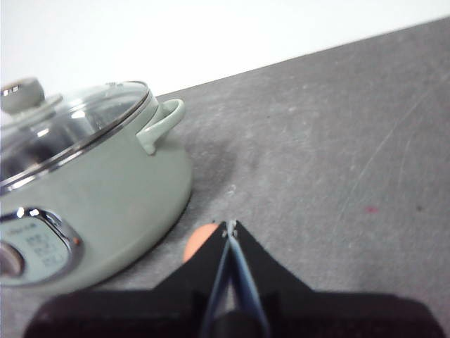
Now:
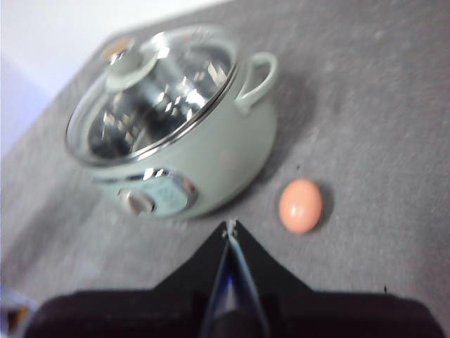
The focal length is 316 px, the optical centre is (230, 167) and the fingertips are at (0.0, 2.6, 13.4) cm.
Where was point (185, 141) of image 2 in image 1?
[70, 172]
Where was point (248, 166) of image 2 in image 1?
[153, 215]
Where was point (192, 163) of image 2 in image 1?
[77, 201]
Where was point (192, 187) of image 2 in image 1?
[77, 237]
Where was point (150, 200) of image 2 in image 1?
[18, 253]
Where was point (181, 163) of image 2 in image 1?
[64, 203]
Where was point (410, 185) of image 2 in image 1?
[325, 225]
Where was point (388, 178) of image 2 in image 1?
[303, 220]
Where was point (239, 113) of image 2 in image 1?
[142, 149]
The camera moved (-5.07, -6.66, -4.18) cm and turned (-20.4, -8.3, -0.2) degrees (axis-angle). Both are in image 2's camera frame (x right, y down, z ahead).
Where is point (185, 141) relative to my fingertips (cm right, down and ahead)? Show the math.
Same point in image 1: (70, 172)
Lens distortion: small
With the camera's turn undone = (70, 172) rotated by (20.4, 8.3, 0.2) degrees = (117, 58)
Shift in y = 58 - 141 = -83 px
Pixels from centre = 58 - 167 = -109 px
Depth = (focal length * move down - pixels from centre * move ahead) / shift = (316 * (-6.66) - (-109) * (-4.18)) / (-83) = (-2104.56 - 455.62) / (-83) = -2560.18 / (-83) = 30.8 cm
Right of the camera = (x - centre x) * depth / focal length = (185 - 230) * 30.8 / 316 = -4.4 cm
Down from the camera = (y - centre y) * depth / focal length = (141 - 167) * 30.8 / 316 = -2.5 cm
Offset = (right, down, depth) - fingertips = (-4.4, -2.5, 30.8) - (0.0, 2.6, 13.4) = (-4.4, -5.1, 17.4) cm
Would closing now pinch that exact spot? no
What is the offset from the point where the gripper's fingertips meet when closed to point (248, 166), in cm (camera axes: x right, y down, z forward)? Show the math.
Same point in image 1: (153, 215)
Lens distortion: small
With the camera's turn undone = (153, 215) rotated by (20.4, 8.3, 0.2) degrees = (200, 101)
Shift in y = 101 - 166 = -65 px
Pixels from centre = 101 - 167 = -66 px
Depth = (focal length * move down - pixels from centre * move ahead) / shift = (316 * (-6.66) - (-66) * (-4.18)) / (-65) = (-2104.56 - 275.88) / (-65) = -2380.44 / (-65) = 36.6 cm
Right of the camera = (x - centre x) * depth / focal length = (248 - 230) * 36.6 / 316 = 2.1 cm
Down from the camera = (y - centre y) * depth / focal length = (166 - 167) * 36.6 / 316 = -0.1 cm
Offset = (right, down, depth) - fingertips = (2.1, -0.1, 36.6) - (0.0, 2.6, 13.4) = (2.1, -2.7, 23.2) cm
Would closing now pinch that exact spot? no
